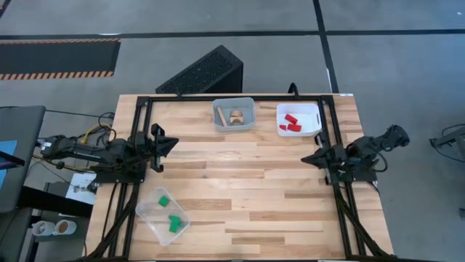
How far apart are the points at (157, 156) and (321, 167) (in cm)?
57.1
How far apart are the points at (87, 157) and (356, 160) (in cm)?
97.8
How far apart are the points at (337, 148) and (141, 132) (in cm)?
65.1
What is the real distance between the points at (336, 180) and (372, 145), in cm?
15.9
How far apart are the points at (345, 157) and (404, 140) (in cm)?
36.4
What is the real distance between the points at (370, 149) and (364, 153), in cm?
2.4
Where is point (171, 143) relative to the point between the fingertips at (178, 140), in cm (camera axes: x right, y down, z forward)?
-2.1, 1.2, -0.7
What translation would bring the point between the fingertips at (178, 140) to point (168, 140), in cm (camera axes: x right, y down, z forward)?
-3.3, 0.3, -0.1
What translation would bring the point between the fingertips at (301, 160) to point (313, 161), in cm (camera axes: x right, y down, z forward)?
3.7, 0.1, -1.0
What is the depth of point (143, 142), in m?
0.763
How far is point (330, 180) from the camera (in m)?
0.778
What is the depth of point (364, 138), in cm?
73.6
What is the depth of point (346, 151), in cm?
79.4
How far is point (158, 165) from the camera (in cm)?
78.5
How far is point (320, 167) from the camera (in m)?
0.811
